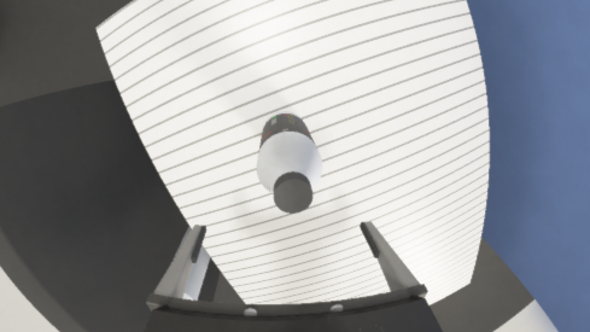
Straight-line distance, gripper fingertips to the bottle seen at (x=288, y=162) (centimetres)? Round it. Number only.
7
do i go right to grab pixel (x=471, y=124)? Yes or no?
Yes
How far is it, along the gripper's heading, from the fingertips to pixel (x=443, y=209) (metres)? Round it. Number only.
0.20
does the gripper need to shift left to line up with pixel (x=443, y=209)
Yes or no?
No
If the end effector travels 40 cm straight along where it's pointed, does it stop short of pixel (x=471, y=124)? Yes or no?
No
